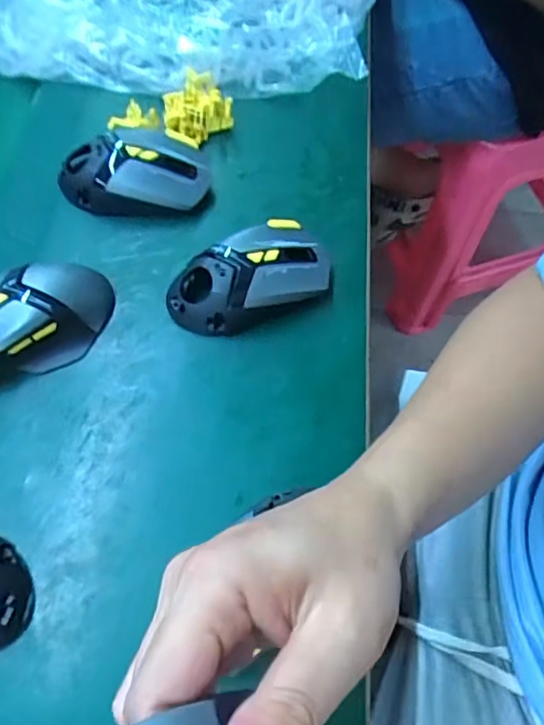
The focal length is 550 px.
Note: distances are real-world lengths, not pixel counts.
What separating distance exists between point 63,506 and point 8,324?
123mm

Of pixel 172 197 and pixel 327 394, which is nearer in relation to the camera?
pixel 327 394

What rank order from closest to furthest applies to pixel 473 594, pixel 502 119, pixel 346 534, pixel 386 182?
pixel 346 534 < pixel 473 594 < pixel 502 119 < pixel 386 182

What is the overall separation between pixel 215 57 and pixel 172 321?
0.893ft

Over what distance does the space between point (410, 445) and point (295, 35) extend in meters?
0.45

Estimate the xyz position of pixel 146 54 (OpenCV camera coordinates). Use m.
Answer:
(-0.119, -0.290, 0.518)

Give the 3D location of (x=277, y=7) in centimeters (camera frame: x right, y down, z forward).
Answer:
(0.6, -36.4, 56.3)

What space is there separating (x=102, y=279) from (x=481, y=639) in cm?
38.9

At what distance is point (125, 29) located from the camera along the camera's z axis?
51.6 cm

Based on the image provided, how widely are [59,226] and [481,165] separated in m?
0.64

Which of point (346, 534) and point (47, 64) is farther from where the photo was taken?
point (47, 64)

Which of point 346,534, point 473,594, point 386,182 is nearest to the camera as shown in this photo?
point 346,534

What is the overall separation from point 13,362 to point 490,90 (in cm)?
65.0

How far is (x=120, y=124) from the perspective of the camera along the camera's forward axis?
46.9cm

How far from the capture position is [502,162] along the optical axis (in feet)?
2.70

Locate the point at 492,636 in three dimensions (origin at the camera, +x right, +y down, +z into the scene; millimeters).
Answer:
(161, 201, 403)

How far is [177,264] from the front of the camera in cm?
42.1

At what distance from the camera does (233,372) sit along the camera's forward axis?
38.7 centimetres

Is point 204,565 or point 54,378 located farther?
point 54,378

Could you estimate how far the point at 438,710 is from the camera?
40.0 centimetres

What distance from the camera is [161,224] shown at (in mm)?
436

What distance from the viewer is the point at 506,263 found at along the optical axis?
3.379 ft

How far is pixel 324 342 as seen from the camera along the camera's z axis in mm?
396
